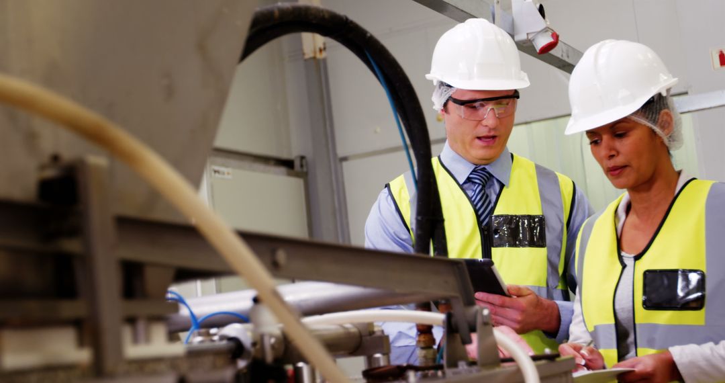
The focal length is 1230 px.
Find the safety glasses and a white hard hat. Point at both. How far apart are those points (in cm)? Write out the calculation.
Safety glasses: pixel (487, 107), depth: about 321.6 cm
White hard hat: pixel (613, 83), depth: about 294.8 cm
Offset across the image: about 27.9 cm
Depth offset = 321.6 - 294.8 = 26.8 cm
Straight-line distance = sqrt(offset across the image^2 + depth offset^2) = sqrt(27.9^2 + 26.8^2) = 38.7 cm
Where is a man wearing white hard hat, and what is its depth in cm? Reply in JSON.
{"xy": [490, 190], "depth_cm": 321.4}
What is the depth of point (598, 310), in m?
2.793
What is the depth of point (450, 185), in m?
3.214
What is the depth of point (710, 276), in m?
2.653
